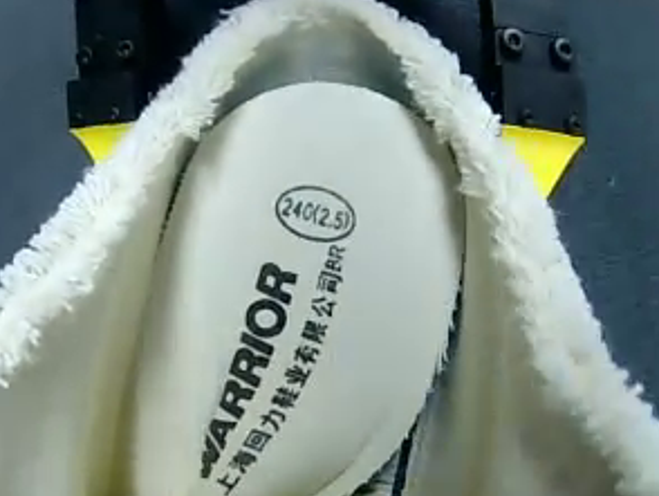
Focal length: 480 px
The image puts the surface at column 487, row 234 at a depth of 89mm.
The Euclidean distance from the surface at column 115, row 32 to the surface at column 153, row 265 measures 60mm.
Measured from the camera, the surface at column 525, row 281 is 79mm away.
